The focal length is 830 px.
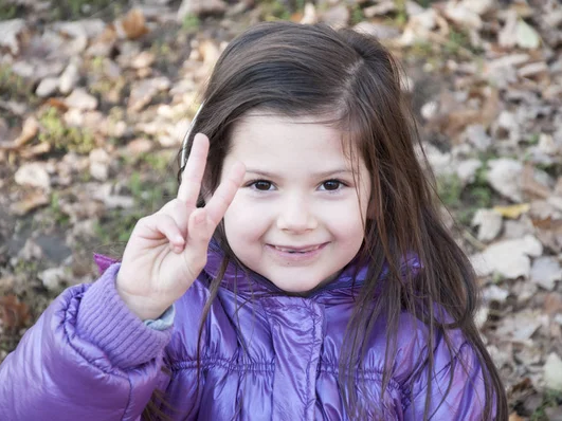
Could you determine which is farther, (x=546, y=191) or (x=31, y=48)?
(x=31, y=48)

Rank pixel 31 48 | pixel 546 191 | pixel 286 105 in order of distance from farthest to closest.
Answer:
pixel 31 48, pixel 546 191, pixel 286 105

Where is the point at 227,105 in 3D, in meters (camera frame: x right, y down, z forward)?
(-0.13, -0.26, 2.05)

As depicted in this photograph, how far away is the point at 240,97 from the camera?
2.03 m

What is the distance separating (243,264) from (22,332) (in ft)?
3.84

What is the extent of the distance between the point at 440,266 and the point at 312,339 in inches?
18.7

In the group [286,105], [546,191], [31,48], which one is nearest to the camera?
[286,105]

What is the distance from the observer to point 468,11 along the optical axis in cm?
484

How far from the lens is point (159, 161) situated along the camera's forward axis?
3.87m

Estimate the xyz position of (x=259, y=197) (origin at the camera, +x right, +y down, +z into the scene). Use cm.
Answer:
(-5, -3, 200)

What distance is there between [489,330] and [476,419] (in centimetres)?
98

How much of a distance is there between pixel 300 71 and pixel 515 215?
74.4 inches

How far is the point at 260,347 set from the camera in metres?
2.15

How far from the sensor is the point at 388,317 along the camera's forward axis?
86.9 inches

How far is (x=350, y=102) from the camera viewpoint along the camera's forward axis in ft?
6.76

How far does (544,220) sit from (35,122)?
7.76ft

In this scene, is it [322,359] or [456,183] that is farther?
[456,183]

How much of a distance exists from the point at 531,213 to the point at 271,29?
1.87 m

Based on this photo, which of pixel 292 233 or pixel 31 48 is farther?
pixel 31 48

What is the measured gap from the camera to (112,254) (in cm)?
273

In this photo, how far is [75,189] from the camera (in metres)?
3.69

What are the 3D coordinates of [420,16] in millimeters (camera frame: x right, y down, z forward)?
(799, -1111, 4768)

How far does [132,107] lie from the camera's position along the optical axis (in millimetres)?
4156
